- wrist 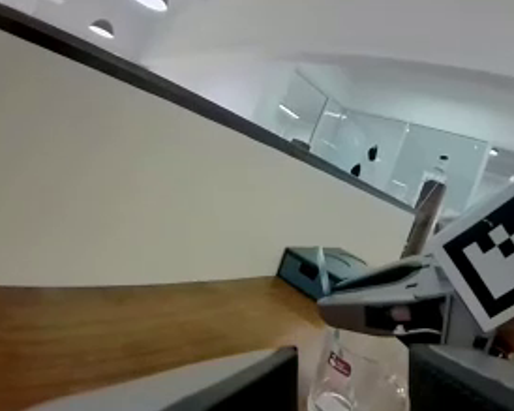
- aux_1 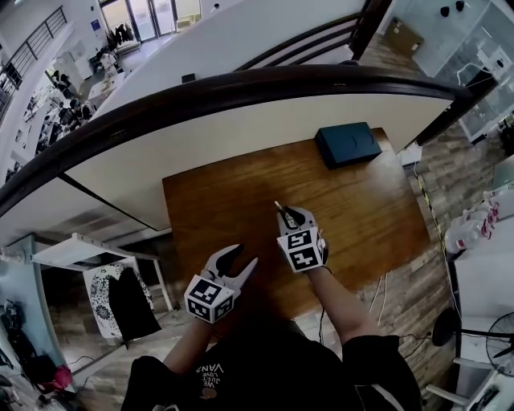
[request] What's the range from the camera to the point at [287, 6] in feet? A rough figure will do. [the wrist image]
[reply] 11 ft
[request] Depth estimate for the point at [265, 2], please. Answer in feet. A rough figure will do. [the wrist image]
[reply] 12 ft
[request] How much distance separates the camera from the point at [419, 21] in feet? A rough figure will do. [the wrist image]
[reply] 6 ft
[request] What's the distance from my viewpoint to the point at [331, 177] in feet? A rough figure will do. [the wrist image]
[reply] 2 ft
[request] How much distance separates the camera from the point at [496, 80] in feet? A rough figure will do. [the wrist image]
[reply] 5 ft
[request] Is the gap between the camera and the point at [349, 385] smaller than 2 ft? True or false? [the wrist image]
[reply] True
